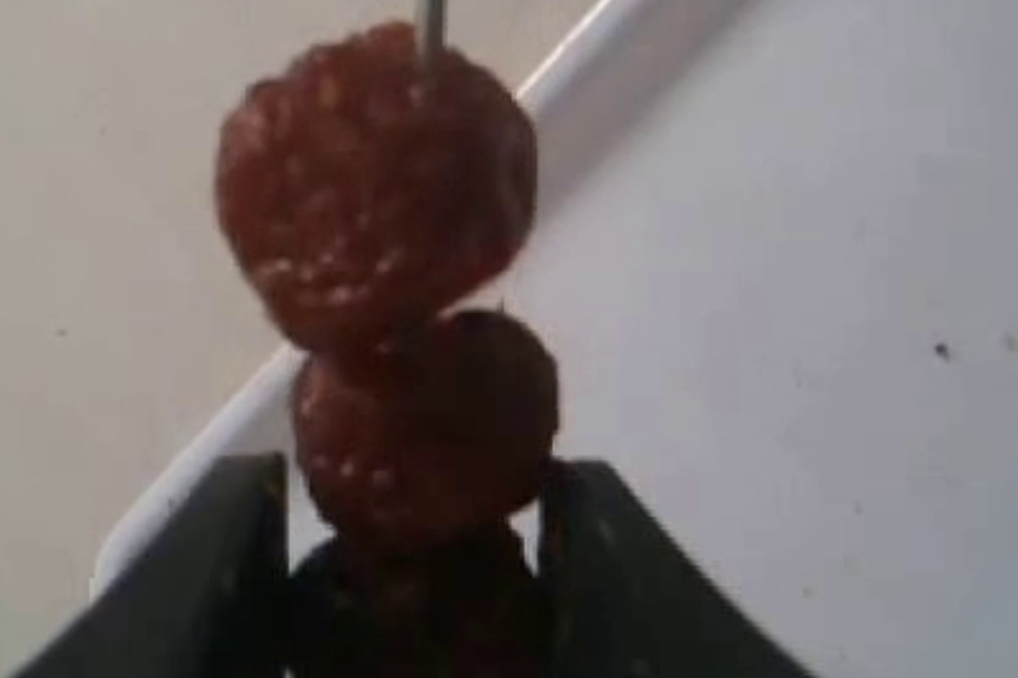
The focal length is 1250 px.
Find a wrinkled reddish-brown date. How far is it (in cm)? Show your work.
Pixel: (377, 175)
Edge pixels: (240, 262), (510, 97)
Size in pixels = sqrt((510 - 240)**2 + (262 - 97)**2) = 316 px
True size ~ 2.7 cm
Distance = focal length * true size / size in pixels = 1250 * 2.7 / 316 = 10.7 cm
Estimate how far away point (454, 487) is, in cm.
10.8
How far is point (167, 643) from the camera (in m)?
0.082
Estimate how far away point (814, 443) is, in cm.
22.4
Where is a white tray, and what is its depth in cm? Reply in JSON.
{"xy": [893, 116], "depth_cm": 21.7}
